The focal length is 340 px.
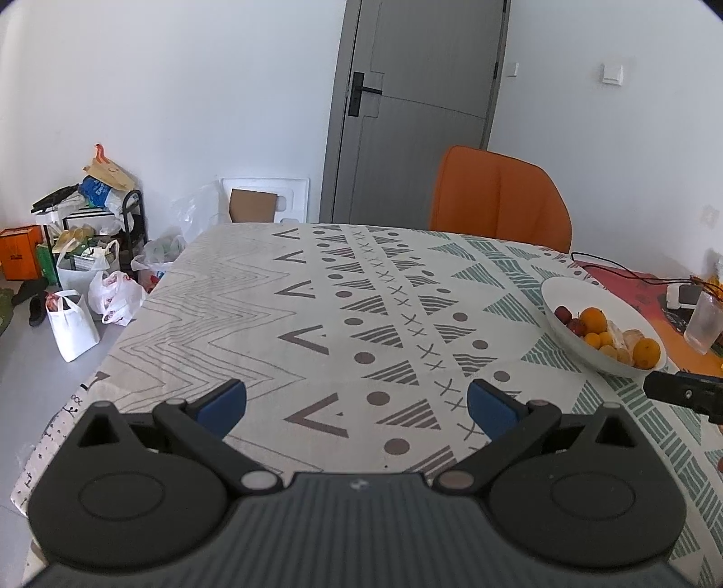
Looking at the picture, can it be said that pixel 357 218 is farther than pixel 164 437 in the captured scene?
Yes

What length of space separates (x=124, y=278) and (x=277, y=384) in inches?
52.82

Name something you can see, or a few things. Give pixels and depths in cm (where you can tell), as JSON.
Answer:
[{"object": "rack", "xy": [126, 219], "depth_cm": 136.1}, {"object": "clear cup", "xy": [702, 324]}, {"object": "bowl", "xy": [569, 294], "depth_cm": 41.8}]

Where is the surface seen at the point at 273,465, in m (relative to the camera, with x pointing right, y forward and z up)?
(-0.055, 0.194, -0.105)

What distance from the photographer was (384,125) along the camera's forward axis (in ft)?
5.101

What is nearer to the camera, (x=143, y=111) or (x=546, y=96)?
(x=546, y=96)

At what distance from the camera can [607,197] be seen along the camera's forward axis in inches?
36.52

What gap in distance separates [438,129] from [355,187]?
558mm

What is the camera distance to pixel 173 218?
1526mm

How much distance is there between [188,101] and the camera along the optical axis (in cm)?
130.6

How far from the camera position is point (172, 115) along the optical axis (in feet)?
4.342

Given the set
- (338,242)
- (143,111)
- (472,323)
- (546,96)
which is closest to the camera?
(472,323)

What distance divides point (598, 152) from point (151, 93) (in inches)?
80.48

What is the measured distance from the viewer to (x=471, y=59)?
139.5cm

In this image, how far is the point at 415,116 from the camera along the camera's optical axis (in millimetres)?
1549

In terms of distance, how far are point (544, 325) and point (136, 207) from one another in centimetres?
186.9

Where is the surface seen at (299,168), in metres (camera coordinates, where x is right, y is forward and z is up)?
(-0.309, 1.618, 0.689)

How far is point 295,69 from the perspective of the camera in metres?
1.335
